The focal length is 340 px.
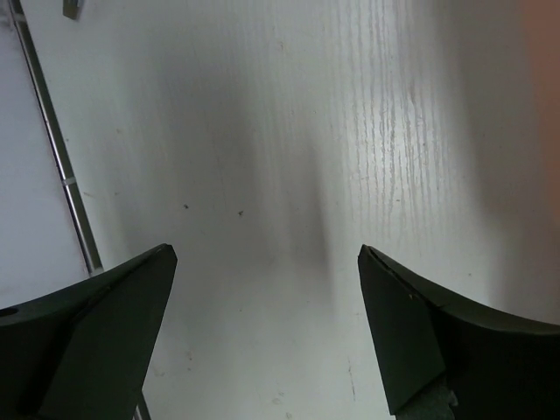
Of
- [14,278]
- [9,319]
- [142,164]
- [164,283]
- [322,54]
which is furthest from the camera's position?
[14,278]

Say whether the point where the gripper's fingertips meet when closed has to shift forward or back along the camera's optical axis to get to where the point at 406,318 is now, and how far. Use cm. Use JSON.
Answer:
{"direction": "back", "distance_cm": 5.3}

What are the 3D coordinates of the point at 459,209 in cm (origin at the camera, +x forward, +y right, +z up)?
(20.3, 10.7, 0.3)

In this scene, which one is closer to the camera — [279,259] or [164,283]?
[164,283]

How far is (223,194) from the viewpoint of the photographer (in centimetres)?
21.1

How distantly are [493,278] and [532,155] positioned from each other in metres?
0.08

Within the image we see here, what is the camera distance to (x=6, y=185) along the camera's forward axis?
0.22 m

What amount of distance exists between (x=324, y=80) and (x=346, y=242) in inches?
3.81

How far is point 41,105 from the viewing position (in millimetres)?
204

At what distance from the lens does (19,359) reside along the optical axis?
62 millimetres

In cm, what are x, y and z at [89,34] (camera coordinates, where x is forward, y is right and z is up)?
(19.2, -10.8, 10.2)

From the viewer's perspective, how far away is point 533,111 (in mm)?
186

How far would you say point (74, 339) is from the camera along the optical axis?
0.08 metres

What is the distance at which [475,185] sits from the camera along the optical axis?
199 millimetres

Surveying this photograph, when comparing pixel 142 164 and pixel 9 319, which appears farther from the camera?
pixel 142 164

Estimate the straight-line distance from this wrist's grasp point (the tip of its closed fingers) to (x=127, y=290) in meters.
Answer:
0.06

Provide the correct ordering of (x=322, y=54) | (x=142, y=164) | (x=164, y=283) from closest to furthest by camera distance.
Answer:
(x=164, y=283) < (x=322, y=54) < (x=142, y=164)

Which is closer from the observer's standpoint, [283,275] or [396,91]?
[396,91]

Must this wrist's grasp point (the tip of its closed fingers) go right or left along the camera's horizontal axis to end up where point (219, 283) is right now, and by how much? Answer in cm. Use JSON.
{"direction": "left", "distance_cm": 3.4}

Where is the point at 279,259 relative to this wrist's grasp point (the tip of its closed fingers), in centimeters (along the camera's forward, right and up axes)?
(7.0, 0.6, -1.2)

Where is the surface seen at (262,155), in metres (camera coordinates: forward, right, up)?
(0.203, -0.011, 0.035)

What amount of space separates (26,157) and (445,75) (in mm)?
253

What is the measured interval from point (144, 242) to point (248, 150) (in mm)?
92

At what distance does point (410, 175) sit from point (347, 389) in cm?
15.6

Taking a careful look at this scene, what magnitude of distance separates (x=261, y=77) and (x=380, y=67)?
66 mm

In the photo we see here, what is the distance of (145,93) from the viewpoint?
0.20m

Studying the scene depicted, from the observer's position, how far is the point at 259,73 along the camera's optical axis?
191 millimetres
